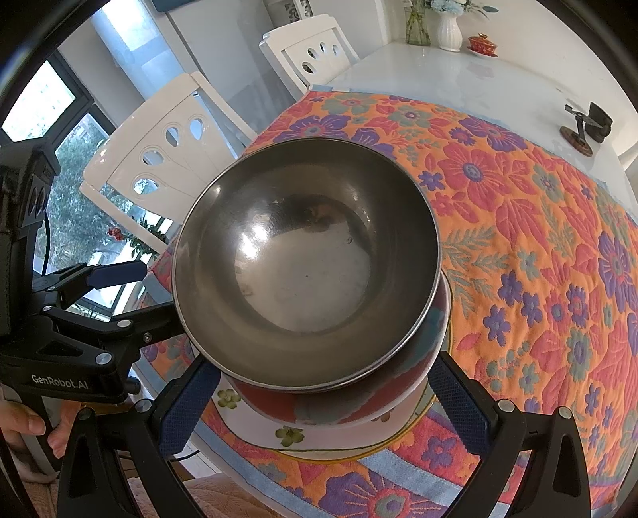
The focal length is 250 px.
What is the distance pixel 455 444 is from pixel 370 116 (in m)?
0.400

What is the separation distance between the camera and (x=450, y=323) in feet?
0.581

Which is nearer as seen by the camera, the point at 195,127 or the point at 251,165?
the point at 251,165

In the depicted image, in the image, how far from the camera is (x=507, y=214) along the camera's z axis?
0.197 meters

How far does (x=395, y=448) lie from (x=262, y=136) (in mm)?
415

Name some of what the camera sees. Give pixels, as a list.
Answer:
- white vase [448,29]
- steel bowl [307,262]
- small red lidded dish [483,41]
- window [60,132]

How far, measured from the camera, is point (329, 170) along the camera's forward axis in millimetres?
124

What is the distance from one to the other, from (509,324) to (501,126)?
30.2 centimetres

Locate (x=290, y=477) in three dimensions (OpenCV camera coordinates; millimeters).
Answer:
(-26, 170, 156)

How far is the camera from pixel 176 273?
0.102 m

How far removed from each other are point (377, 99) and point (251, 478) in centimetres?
52.2

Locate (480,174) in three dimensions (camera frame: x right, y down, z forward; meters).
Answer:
(0.192, -0.125, 0.224)

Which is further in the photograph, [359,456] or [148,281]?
[148,281]

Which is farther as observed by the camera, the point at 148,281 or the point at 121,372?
the point at 148,281

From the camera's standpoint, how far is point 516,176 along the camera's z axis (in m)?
0.207

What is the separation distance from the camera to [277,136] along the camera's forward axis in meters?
0.308

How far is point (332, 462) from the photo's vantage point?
13.3cm

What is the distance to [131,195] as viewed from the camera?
1.171 ft
